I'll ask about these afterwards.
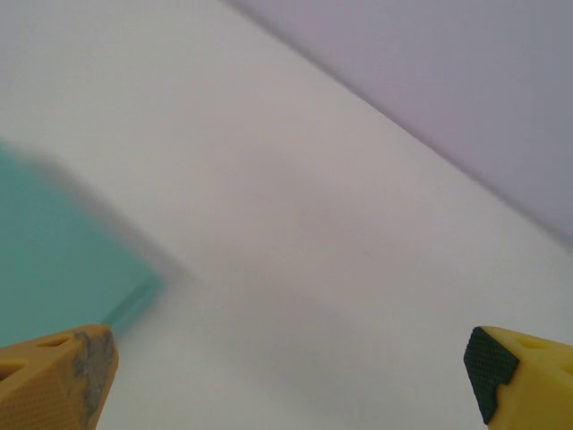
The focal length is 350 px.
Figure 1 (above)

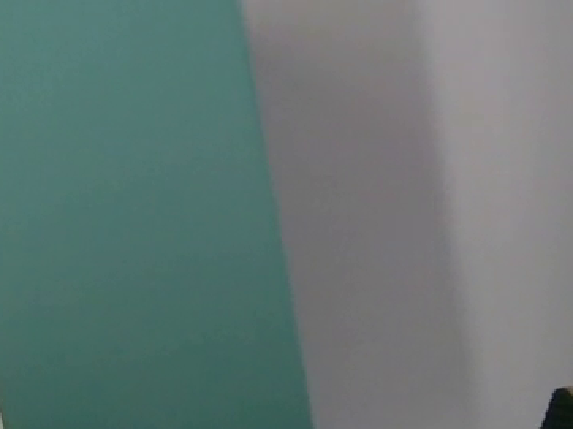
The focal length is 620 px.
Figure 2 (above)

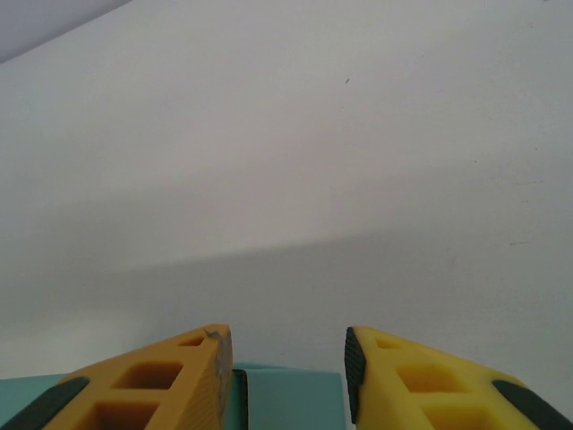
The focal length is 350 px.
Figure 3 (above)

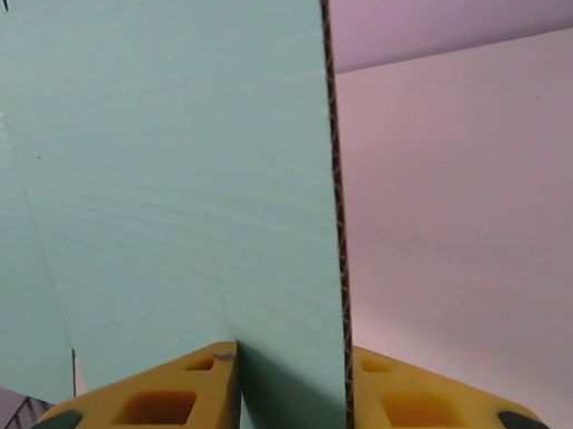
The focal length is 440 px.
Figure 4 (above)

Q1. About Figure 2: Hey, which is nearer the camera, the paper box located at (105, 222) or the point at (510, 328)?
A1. the paper box located at (105, 222)

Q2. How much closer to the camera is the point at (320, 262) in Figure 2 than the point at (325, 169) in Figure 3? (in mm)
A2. 37 millimeters

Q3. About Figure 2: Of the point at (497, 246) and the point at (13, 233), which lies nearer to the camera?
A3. the point at (13, 233)

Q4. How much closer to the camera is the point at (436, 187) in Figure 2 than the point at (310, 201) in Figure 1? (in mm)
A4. 173 millimeters

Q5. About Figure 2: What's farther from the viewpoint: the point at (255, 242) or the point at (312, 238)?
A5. the point at (312, 238)

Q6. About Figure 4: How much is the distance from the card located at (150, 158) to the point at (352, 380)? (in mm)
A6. 71 millimeters

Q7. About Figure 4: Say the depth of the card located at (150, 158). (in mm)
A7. 109 millimeters

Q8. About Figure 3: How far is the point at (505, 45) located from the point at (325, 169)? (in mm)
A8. 135 millimeters

